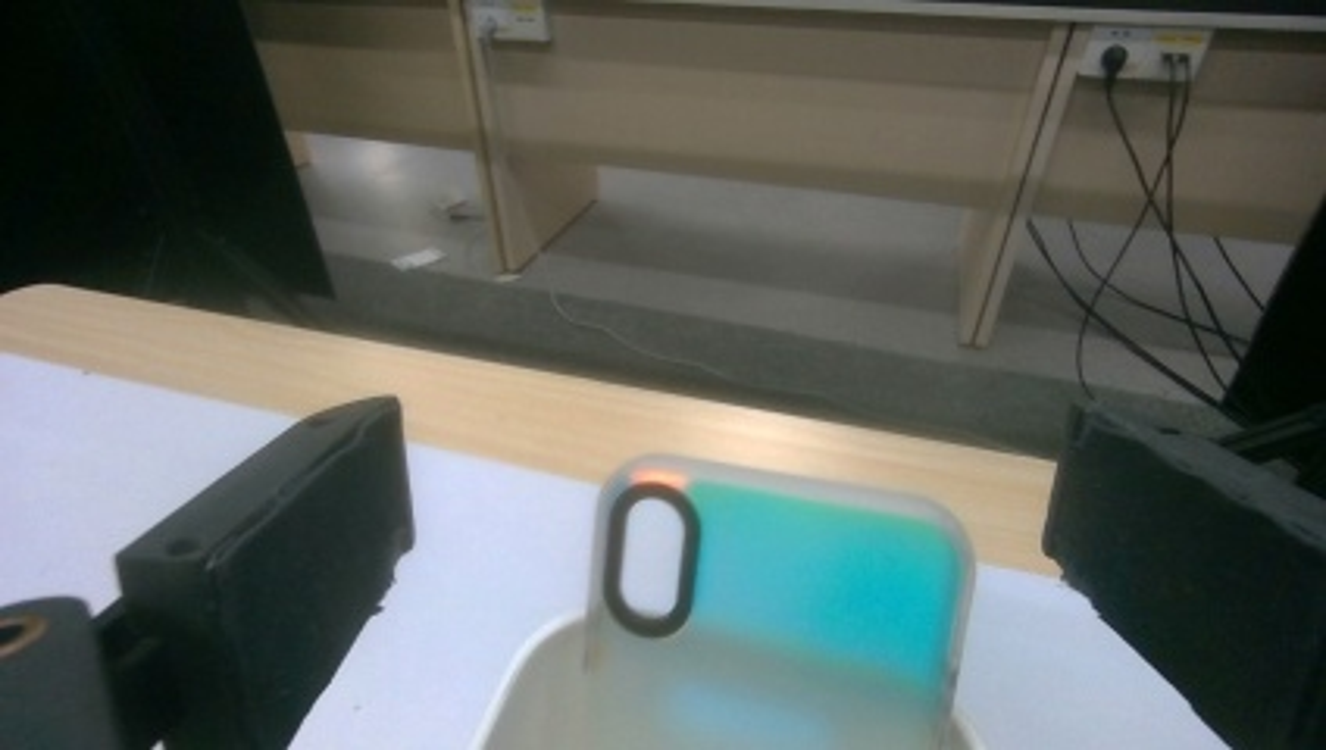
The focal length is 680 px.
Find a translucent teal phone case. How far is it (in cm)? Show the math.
Location: (780, 645)
Edge pixels: (593, 597), (960, 634)
Span in pixels = sqrt((960 - 593)**2 + (634 - 597)**2) = 369 px
Physical span ~ 7.4 cm
Distance from the camera = focal length * physical span / span in pixels = 680 * 7.4 / 369 = 13.6 cm
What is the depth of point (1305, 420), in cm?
97.7
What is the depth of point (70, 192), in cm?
117.4
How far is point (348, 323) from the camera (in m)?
1.658
